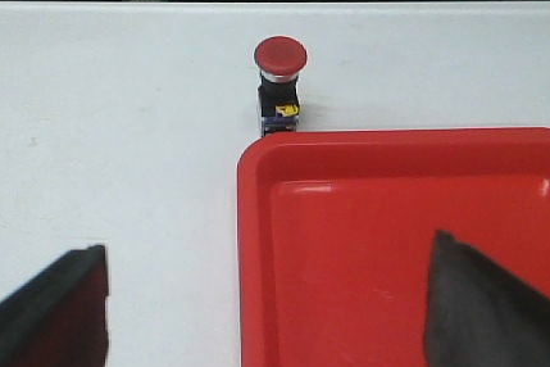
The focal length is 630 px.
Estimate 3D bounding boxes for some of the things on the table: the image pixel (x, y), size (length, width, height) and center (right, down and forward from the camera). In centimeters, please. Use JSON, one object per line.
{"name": "small bottle with red cap", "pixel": [280, 59], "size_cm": [3.9, 3.5, 7.4], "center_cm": [0.2, -6.8, 47.9]}

